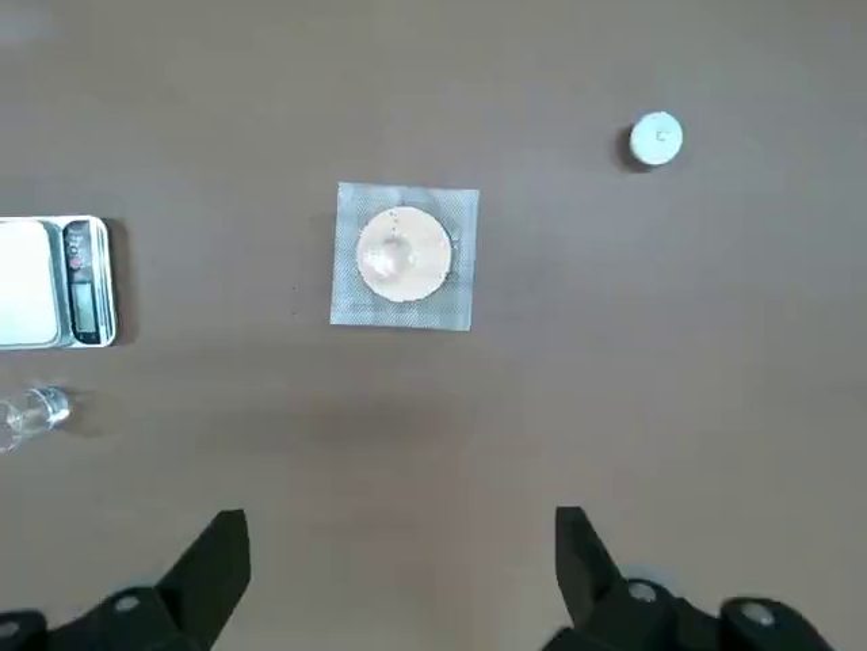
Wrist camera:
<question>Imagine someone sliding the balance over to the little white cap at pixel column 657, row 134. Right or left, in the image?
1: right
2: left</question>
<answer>1</answer>
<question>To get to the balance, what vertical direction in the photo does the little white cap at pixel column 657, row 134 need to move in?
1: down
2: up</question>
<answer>1</answer>
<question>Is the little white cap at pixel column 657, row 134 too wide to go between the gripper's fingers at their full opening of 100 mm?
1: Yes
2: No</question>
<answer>2</answer>
